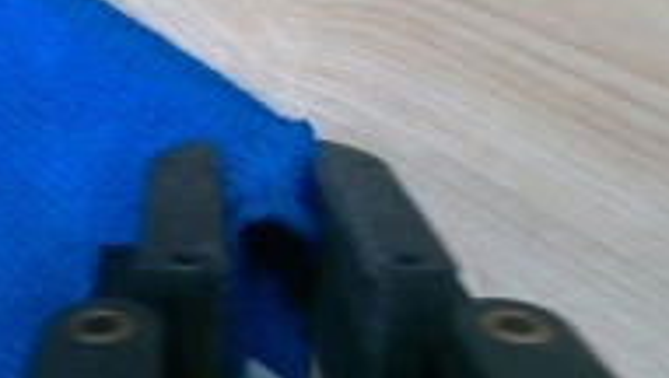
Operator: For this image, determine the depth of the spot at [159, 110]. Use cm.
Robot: Around 10.1 cm.
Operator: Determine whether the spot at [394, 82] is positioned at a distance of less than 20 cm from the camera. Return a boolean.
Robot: True
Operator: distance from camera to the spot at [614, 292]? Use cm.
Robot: Around 11.6 cm.
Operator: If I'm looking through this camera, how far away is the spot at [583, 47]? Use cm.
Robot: Around 12.9 cm.
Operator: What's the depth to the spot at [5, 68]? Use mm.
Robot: Around 102 mm.
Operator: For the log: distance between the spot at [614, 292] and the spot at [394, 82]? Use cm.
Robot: Around 4.4 cm.
